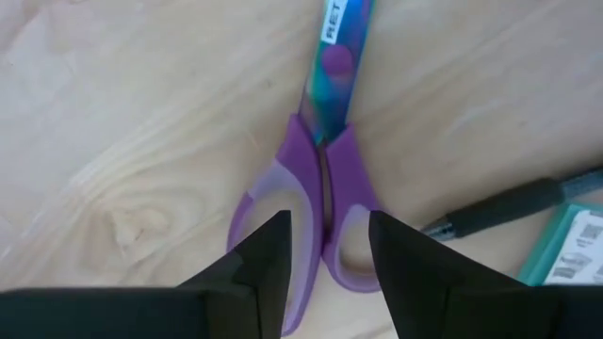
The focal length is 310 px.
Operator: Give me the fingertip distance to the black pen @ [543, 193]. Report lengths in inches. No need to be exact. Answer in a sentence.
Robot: The gap from the gripper tips to the black pen @ [543, 193] is around 3 inches.
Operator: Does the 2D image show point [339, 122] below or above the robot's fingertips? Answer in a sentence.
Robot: In the 2D image, point [339, 122] is above the robot's fingertips.
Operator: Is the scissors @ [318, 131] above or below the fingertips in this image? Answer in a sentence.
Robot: The scissors @ [318, 131] appears above the fingertips in the image.
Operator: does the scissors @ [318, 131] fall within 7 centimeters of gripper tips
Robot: Yes
